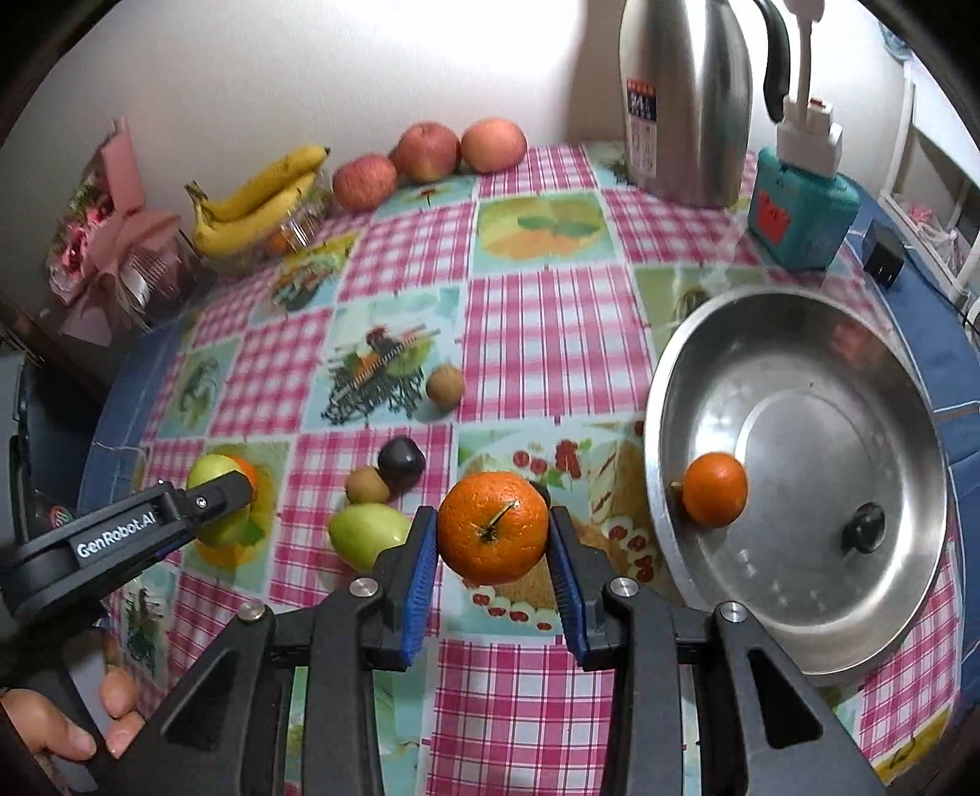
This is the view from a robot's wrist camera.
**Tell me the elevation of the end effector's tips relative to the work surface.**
Roughly 60 millimetres.

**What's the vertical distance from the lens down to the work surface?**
Roughly 190 millimetres.

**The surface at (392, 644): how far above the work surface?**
Roughly 119 millimetres.

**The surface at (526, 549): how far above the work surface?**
Roughly 81 millimetres.

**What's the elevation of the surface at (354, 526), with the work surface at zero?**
Roughly 34 millimetres.

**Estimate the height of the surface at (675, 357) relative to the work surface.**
Roughly 32 millimetres.

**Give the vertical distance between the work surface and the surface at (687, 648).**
Roughly 106 millimetres.

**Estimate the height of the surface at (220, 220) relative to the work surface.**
Roughly 77 millimetres.

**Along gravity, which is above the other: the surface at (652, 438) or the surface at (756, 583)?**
The surface at (652, 438).

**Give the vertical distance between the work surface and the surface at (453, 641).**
Roughly 0 millimetres.

